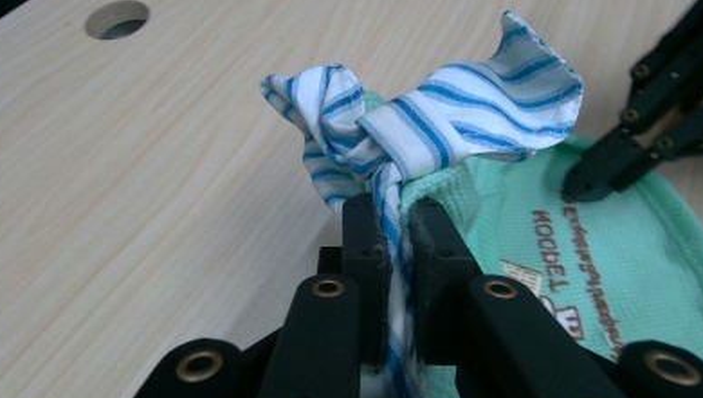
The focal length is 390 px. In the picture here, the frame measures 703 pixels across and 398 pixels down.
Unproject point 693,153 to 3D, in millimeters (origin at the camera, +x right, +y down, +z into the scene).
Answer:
(158, -21, 178)

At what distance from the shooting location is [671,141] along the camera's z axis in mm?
177

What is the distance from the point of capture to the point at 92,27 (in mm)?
308

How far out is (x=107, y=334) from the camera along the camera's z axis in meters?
0.188

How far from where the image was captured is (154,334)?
7.40 inches

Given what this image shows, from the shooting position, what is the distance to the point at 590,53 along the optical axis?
0.275m

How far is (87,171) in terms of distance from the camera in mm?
237

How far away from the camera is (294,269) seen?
0.663 feet

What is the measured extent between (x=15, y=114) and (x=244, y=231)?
0.615 feet

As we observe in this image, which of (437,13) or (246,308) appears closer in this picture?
(246,308)

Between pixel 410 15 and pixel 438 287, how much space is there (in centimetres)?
27.6

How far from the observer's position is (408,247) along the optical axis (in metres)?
0.093

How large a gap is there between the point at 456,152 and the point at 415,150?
11 mm

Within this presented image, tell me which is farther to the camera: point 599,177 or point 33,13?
point 33,13

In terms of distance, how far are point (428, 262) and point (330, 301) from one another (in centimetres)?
2.2

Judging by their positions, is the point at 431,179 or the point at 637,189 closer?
the point at 431,179

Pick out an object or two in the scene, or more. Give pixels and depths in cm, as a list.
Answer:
- striped collar (424, 135): 10.2 cm

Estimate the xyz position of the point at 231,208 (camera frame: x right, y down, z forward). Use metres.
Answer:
(-0.067, 0.005, 0.221)
